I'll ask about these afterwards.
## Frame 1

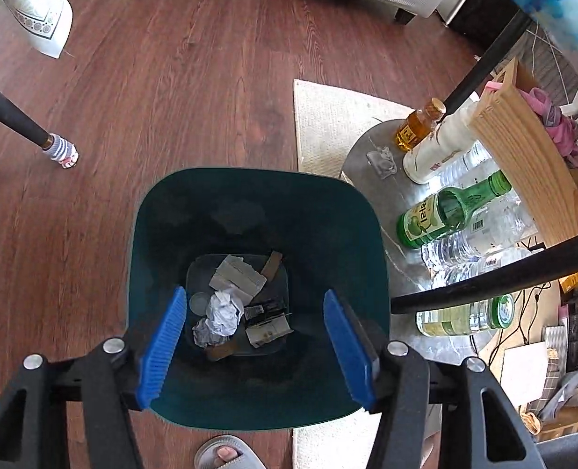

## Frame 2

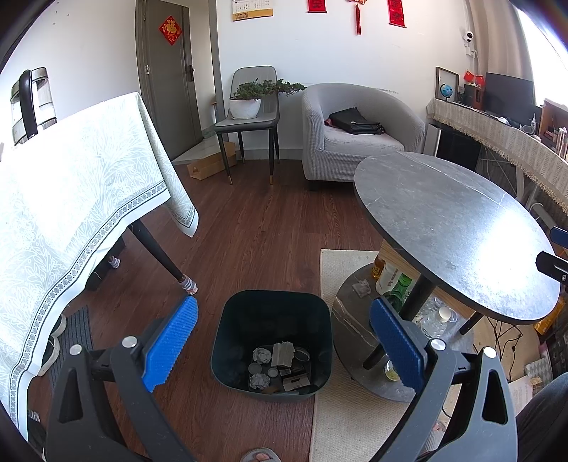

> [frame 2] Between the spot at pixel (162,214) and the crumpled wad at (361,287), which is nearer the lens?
The crumpled wad at (361,287), by the look of it.
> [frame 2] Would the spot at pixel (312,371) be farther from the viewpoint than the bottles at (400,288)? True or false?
True.
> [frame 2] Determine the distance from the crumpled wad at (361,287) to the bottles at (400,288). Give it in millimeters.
The distance is about 213 mm.
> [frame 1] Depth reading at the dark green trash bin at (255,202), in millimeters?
I'd say 310 mm.
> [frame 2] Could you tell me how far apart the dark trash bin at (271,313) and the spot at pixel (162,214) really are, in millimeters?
I get 1101 mm.
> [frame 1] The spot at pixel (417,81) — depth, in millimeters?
I'd say 810 mm.
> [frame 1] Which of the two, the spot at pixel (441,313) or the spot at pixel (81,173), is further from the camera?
The spot at pixel (81,173), by depth.
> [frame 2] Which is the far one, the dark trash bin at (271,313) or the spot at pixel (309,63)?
The spot at pixel (309,63) lies farther out.
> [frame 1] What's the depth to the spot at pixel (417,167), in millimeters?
The depth is 457 mm.
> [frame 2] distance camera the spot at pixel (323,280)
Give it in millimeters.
Estimated at 820 mm.
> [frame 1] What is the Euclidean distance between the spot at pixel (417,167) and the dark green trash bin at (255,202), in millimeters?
It comes to 311 mm.
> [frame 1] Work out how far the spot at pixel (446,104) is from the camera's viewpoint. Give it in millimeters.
It's roughly 421 mm from the lens.
